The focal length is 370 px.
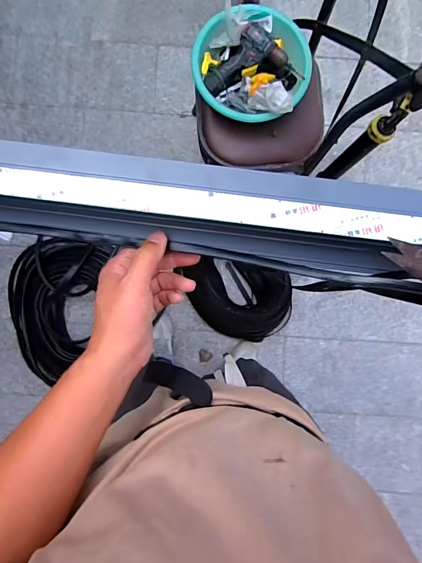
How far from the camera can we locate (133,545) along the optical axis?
227 millimetres

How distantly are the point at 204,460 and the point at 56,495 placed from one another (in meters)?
0.138

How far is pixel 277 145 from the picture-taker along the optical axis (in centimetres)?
104.0

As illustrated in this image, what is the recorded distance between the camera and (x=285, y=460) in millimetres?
328

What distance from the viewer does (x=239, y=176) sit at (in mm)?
332

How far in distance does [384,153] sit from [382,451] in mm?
1196

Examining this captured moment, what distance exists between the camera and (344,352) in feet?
4.821

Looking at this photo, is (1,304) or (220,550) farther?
(1,304)

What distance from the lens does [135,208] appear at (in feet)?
1.092

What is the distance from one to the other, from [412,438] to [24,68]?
2155mm

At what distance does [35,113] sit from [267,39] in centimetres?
100.1

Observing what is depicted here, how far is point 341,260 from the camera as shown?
1.241 ft

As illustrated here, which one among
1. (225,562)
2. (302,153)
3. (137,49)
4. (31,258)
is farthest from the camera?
(137,49)

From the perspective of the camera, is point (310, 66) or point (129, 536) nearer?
point (129, 536)

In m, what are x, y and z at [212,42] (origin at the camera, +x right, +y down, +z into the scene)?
(0.003, -0.657, 0.998)

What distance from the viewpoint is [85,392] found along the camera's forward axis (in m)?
0.340

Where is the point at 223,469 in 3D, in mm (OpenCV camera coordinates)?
(10, 150, 297)

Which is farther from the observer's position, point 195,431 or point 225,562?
point 195,431

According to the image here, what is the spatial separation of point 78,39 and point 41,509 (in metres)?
1.717

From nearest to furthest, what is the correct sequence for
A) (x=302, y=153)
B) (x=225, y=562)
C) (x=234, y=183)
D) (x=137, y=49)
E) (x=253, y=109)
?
(x=225, y=562)
(x=234, y=183)
(x=253, y=109)
(x=302, y=153)
(x=137, y=49)

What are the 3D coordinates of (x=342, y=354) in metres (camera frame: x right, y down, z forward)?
(0.522, 0.288, 1.469)

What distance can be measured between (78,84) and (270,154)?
0.937m

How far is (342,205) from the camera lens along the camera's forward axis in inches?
12.97
